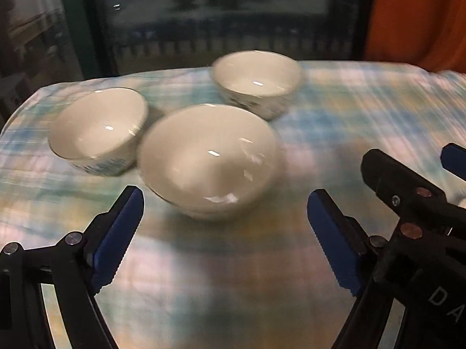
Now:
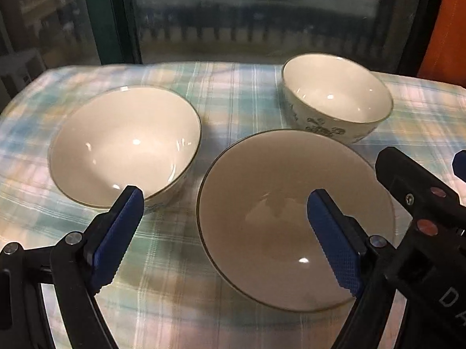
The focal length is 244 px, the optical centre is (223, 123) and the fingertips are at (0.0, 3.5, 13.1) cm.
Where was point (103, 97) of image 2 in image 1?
[84, 99]
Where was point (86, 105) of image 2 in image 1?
[72, 105]
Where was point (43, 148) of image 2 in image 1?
[42, 145]
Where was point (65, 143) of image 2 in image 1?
[58, 138]
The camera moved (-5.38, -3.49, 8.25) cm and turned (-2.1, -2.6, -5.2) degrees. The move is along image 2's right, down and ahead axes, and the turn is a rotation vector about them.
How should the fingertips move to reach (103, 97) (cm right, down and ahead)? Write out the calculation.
Match in image 1: (84, 99)
Lens distortion: too large to triangulate
Depth by eye ~ 21.1 cm
Right of the camera ~ -11.4 cm
Down from the camera ~ -2.5 cm
Offset = (right, down, depth) - fingertips = (-11.4, -2.5, 21.1) - (0.0, 3.5, 13.1) = (-11.4, -6.0, 8.0) cm
Is that point where the fingertips would close? no
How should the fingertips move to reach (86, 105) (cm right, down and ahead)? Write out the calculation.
Match in image 1: (72, 105)
Lens distortion: too large to triangulate
Depth by eye ~ 20.2 cm
Right of the camera ~ -12.8 cm
Down from the camera ~ -1.7 cm
Offset = (right, down, depth) - fingertips = (-12.8, -1.7, 20.2) - (0.0, 3.5, 13.1) = (-12.8, -5.2, 7.1) cm
Is that point where the fingertips would close? no
